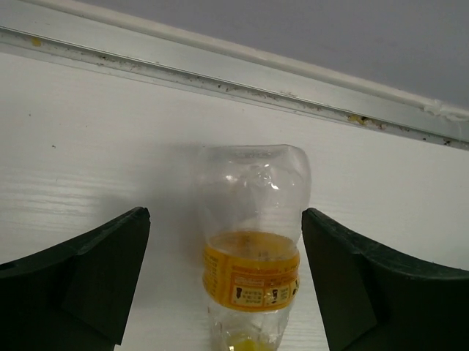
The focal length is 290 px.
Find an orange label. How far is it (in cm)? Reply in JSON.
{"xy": [251, 266], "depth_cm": 14.6}
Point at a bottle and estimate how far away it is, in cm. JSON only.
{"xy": [253, 188], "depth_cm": 20.0}
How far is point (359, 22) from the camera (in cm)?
18.6
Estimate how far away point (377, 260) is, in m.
0.076
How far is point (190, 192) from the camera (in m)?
0.201
